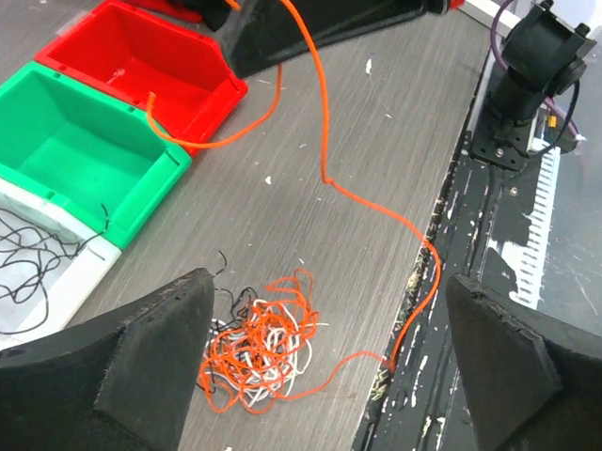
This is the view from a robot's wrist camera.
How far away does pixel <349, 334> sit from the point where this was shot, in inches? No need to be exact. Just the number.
16
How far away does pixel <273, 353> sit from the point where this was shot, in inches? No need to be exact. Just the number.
15
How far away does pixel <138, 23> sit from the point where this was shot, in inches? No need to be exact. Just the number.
19
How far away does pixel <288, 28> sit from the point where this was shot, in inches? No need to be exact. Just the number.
6
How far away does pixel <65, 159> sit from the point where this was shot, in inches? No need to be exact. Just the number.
19
